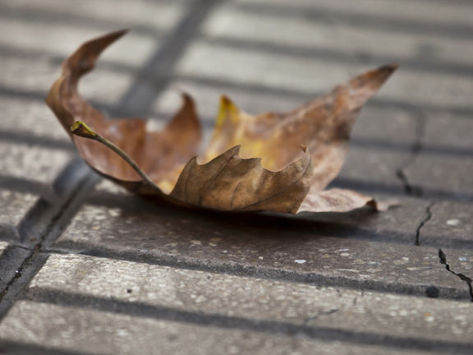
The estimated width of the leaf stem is 0.1 inches.
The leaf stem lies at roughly 16.7 inches from the camera.
